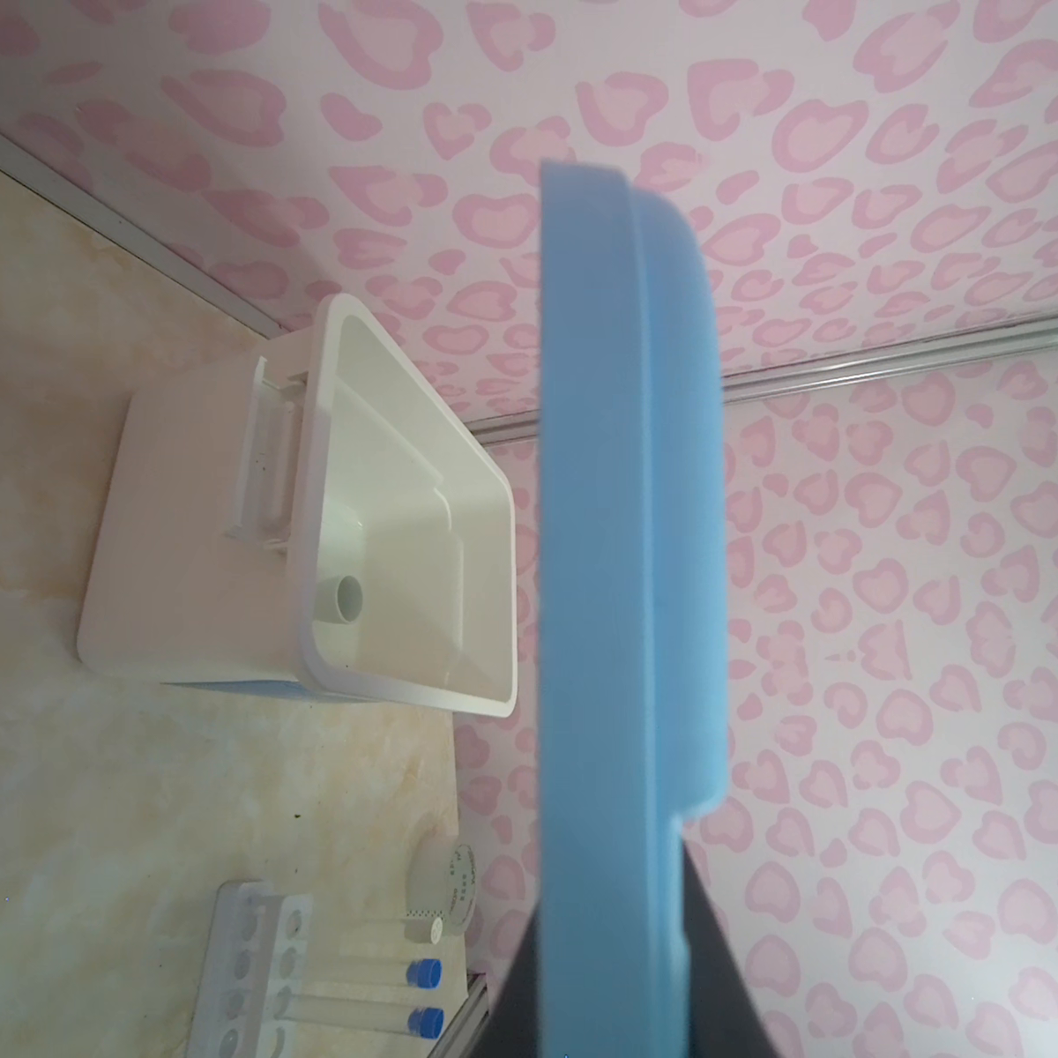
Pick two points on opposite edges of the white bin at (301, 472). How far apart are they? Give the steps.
Real span ≈ 34.0 cm
Edges: (112, 478), (514, 513)
Span in pixels = √((514 − 112)² + (513 − 478)²) = 404 px
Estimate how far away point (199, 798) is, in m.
0.424
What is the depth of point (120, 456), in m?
0.384
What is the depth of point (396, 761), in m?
0.674
